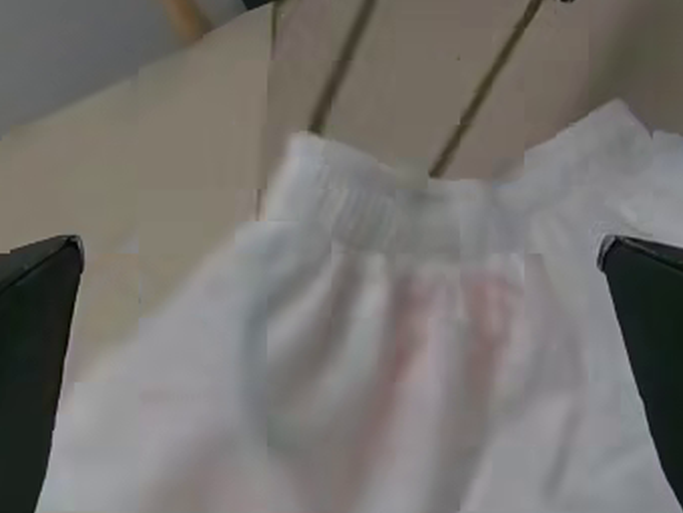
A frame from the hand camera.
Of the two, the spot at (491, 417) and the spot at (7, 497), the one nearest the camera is the spot at (7, 497).
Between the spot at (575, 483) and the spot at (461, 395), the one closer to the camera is the spot at (575, 483).
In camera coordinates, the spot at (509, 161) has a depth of 44.3 centimeters.
